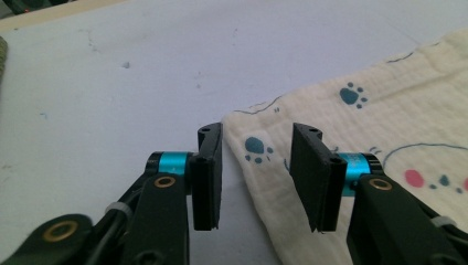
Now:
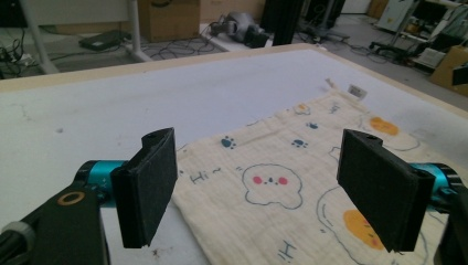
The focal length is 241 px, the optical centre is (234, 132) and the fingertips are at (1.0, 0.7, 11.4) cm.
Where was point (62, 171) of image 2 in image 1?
[128, 125]
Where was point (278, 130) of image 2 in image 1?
[454, 72]
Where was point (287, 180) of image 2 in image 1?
out of view
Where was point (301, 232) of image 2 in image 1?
out of view
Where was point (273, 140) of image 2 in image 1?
[443, 93]
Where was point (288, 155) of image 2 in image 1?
out of view
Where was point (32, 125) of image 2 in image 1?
[97, 58]
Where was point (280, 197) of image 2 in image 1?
out of view
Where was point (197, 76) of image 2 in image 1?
out of view
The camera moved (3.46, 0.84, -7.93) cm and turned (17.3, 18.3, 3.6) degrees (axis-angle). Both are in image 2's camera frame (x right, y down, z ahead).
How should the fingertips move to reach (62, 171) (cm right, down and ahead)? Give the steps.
Match in image 1: (128, 125)
Lens distortion: small
Without the rotation = (128, 125) rotated by (-17.3, -18.3, -3.6) degrees = (10, 219)
Parallax in x = 10 - 62 = -52 px
Pixels from centre = 10 - 234 = -224 px
Depth = (focal length * move right - pixels from centre * move ahead) / parallax = (241 * 3.46 - (-224) * (-7.93)) / (-52) = (833.86 - 1776.32) / (-52) = -942.46 / (-52) = 18.1 cm
Right of the camera ~ -13.1 cm
Down from the camera ~ 3.0 cm
Offset = (right, down, depth) - fingertips = (-13.1, 3.0, 18.1) - (1.0, 0.7, 11.4) = (-14.1, 2.3, 6.7) cm
If I closed now, would that point be between the fingertips? no
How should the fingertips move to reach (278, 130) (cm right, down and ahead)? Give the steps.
Match in image 1: (454, 72)
Lens distortion: small
Without the rotation = (454, 72) rotated by (-17.3, -18.3, -3.6) degrees = (337, 142)
Parallax in x = 337 - 278 = 59 px
Pixels from centre = 337 - 234 = 103 px
Depth = (focal length * move right - pixels from centre * move ahead) / parallax = (241 * 3.46 - 103 * (-7.93)) / 59 = (833.86 - (-816.79)) / 59 = 1650.65 / 59 = 28.0 cm
Right of the camera = (x - centre x) * depth / focal length = (278 - 234) * 28.0 / 241 = 5.1 cm
Down from the camera = (y - centre y) * depth / focal length = (130 - 132) * 28.0 / 241 = -0.2 cm
Offset = (right, down, depth) - fingertips = (5.1, -0.2, 28.0) - (1.0, 0.7, 11.4) = (4.1, -0.9, 16.6) cm
If I closed now, would that point be between the fingertips? no
